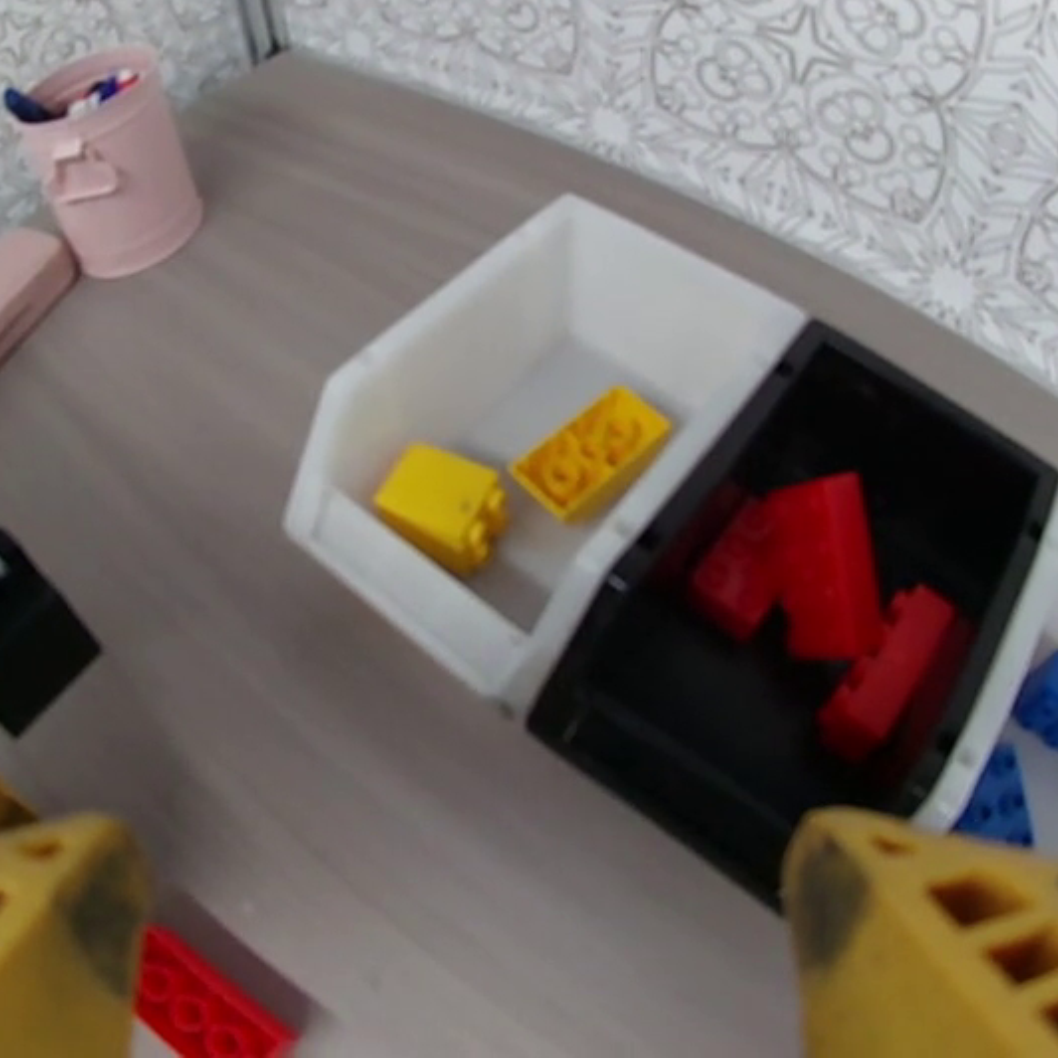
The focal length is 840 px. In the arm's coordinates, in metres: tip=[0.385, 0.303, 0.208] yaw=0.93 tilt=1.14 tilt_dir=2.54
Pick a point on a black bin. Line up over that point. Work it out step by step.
Black bin: at (621, 647)
Spot straight below the gripper: (528, 961)
Gap right in the picture ≈ 0.035 m
Gap up in the picture ≈ 0.102 m
Picture right, in the arm's axes = (cos(yaw), sin(yaw)) = (cos(0.93), sin(0.93)) = (0.598, 0.802)
Picture up, in the arm's axes = (-sin(yaw), cos(yaw)) = (-0.802, 0.598)
Move = gap right * picture right + gap up * picture up = 0.035 * (0.598, 0.802) + 0.102 * (-0.802, 0.598) = (-0.061, 0.089) m
Goal = tip + move = (0.385, 0.303) + (-0.061, 0.089) = (0.324, 0.392) m
Length of the move = sqrt((-0.061)^2 + 0.089^2) = 0.108 m
Lined up before moving (within 0.02 m)? 0.108 >= 0.02, so no
